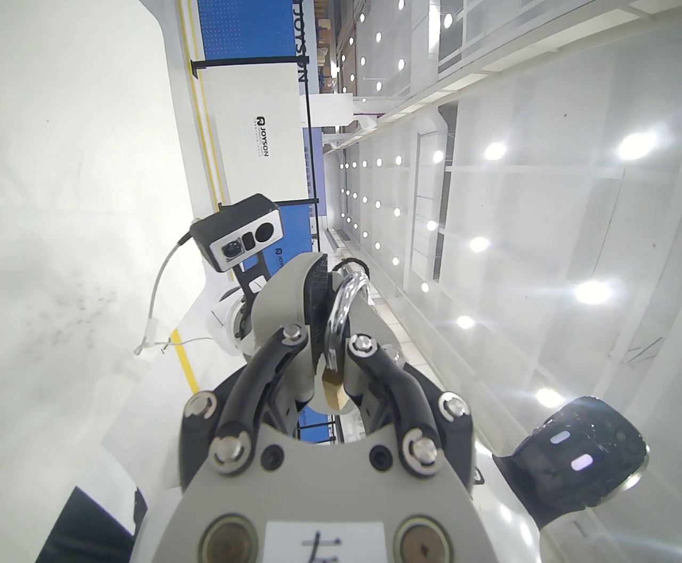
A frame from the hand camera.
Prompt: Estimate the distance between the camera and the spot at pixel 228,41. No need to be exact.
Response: approximately 2.3 m

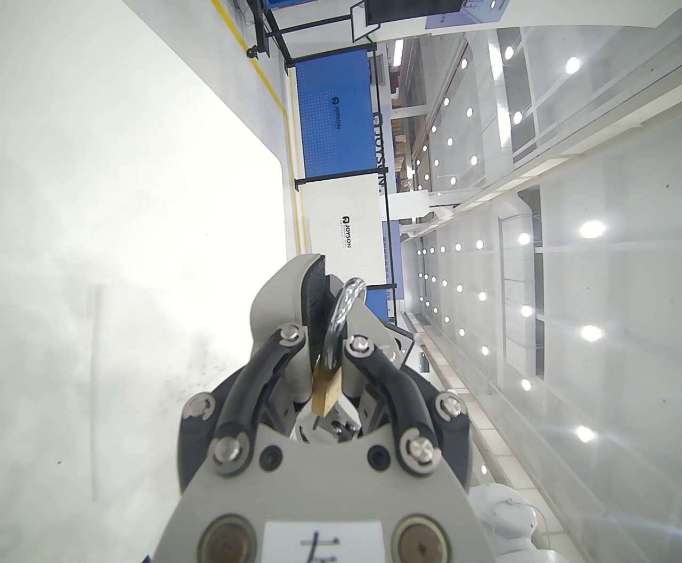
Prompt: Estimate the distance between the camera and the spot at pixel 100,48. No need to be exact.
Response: approximately 0.2 m

